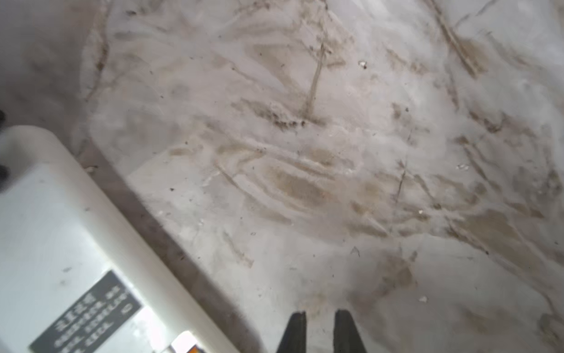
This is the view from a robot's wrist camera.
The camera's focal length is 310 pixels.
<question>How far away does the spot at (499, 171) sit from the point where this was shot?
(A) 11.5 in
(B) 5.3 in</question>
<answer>(B) 5.3 in</answer>
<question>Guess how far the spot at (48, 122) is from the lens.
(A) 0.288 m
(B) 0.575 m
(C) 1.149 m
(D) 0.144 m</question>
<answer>(D) 0.144 m</answer>
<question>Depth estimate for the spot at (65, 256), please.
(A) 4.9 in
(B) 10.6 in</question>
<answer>(A) 4.9 in</answer>
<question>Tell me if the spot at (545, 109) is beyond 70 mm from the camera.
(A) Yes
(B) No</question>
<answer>(A) Yes</answer>
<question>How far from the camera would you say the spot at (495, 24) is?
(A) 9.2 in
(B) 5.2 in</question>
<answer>(B) 5.2 in</answer>
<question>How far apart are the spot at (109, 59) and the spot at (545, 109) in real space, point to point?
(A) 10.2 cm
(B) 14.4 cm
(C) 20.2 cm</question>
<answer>(C) 20.2 cm</answer>
